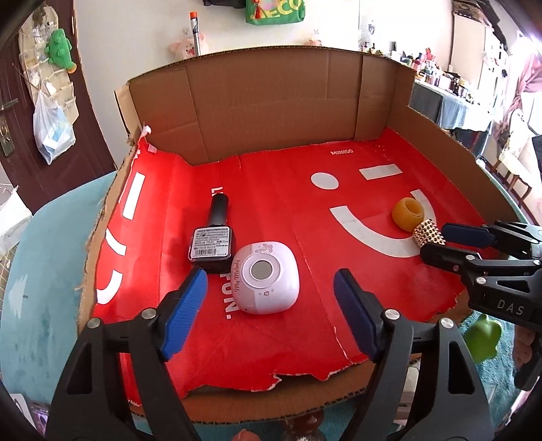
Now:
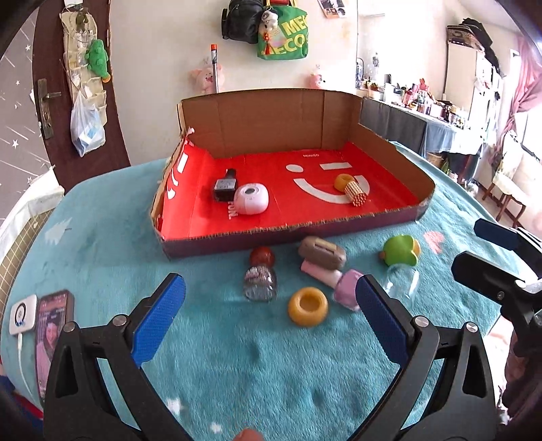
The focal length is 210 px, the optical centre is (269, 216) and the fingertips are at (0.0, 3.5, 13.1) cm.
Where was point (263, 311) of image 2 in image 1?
out of view
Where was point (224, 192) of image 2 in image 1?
[211, 261]
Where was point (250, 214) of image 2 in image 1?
[265, 313]
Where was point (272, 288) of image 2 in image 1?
out of view
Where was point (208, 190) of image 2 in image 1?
[182, 248]
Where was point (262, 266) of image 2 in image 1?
[305, 437]
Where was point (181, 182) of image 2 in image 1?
[132, 244]
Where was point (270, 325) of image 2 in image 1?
out of view
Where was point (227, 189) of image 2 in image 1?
[215, 257]
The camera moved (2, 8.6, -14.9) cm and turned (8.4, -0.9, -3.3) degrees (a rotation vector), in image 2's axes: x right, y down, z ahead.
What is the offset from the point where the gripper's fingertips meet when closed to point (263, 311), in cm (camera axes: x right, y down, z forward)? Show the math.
Match in image 1: out of view, so can't triangulate
Depth ≈ 17.8 cm
Right of the camera ≈ -0.5 cm
Down from the camera ≈ 8.6 cm
From the fingertips = (right, down, depth) - fingertips = (-0.5, 8.6, 17.8) - (0.0, 3.5, 13.1) = (-0.5, 5.1, 4.7) cm
Is that point where the fingertips would close? no
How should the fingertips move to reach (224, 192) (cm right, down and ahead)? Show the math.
Match in image 1: (211, 261)
Lens distortion: small
Without the rotation = (211, 261) rotated by (-8.4, 0.9, 3.3) degrees = (209, 291)
Disparity in y = 291 - 192 = 99 px
Pixels from centre = 291 - 216 = 75 px
Depth = (focal length * move down - pixels from centre * move ahead) / disparity = (210 * 8.6 - 75 * (-14.9)) / 99 = (1806 - (-1117.5)) / 99 = 2923.5 / 99 = 29.5 cm
Right of the camera = (x - centre x) * depth / focal length = (224 - 269) * 29.5 / 210 = -6.3 cm
Down from the camera = (y - centre y) * depth / focal length = (192 - 216) * 29.5 / 210 = -3.4 cm
From the fingertips = (right, down, depth) - fingertips = (-6.3, -3.4, 29.5) - (0.0, 3.5, 13.1) = (-6.3, -6.9, 16.4) cm
Is that point where the fingertips would close? no
